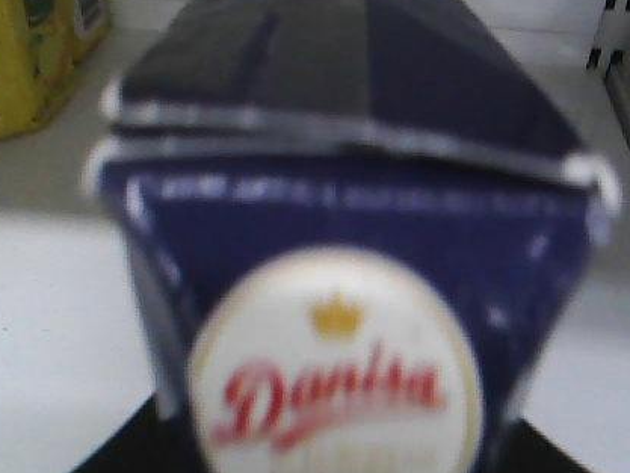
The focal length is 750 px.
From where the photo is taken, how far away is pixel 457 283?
62 mm

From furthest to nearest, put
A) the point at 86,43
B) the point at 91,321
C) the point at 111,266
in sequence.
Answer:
the point at 86,43 → the point at 111,266 → the point at 91,321

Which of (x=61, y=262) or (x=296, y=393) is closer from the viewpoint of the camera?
(x=296, y=393)

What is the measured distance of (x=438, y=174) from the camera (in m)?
0.063

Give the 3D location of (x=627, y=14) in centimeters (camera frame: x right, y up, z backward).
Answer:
(15.7, 11.2, -37.3)

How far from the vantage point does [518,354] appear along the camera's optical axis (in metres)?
0.064

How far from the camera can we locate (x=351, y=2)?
92 millimetres

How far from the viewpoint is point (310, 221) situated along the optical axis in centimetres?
6.1

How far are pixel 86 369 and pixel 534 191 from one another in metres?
0.185

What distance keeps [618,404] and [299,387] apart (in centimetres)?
18.3

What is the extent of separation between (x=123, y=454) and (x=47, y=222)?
212mm

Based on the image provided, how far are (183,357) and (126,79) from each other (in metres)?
0.026

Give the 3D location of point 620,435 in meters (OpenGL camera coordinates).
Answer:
(0.083, -0.054, -0.209)

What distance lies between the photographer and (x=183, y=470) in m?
0.068

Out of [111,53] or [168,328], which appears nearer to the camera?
[168,328]

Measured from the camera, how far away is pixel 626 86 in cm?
37.2

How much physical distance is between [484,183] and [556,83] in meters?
0.339

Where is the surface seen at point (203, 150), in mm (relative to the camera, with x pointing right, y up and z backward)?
(-10, 7, -63)

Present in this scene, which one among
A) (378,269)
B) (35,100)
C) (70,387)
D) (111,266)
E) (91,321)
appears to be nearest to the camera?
(378,269)

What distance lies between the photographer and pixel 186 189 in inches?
2.41

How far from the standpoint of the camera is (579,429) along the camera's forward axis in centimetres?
21.0

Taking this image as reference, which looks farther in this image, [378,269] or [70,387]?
[70,387]
